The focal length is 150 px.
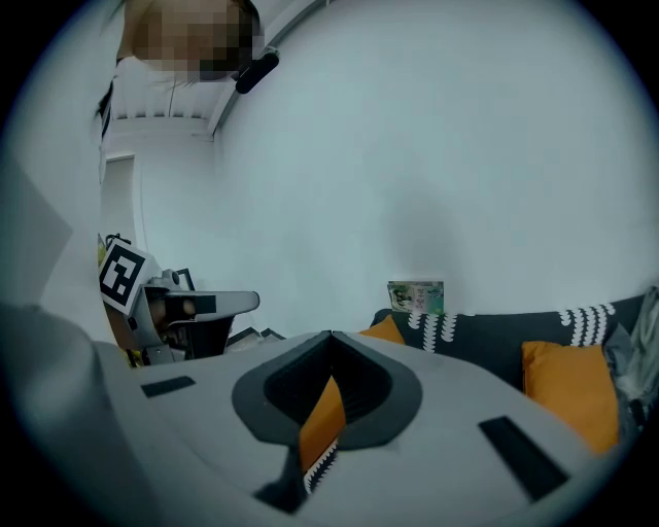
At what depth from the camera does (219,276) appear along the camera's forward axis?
1.643 metres

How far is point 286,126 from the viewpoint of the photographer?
78.2 cm

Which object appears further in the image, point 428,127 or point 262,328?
point 262,328

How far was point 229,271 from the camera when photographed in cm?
173.1

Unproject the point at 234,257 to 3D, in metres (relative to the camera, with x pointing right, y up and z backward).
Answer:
(-1.183, 0.011, -1.765)

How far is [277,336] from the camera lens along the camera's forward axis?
159.7 cm

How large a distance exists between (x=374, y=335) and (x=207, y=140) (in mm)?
2819

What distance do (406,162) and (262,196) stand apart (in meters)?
1.012

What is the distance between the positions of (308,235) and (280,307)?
2.553ft

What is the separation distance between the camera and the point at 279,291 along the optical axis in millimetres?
1242

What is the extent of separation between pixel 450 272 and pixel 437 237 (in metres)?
0.133

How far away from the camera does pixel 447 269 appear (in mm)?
471

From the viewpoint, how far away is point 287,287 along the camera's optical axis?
1.147 m

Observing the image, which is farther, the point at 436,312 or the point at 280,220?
the point at 280,220

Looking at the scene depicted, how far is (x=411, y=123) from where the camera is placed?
41.0 centimetres

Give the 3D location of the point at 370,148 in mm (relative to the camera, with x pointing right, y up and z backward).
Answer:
(163, 441, -538)

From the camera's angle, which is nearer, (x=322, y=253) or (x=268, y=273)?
(x=322, y=253)

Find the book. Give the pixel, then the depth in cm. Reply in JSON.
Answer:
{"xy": [417, 297], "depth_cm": 54.3}
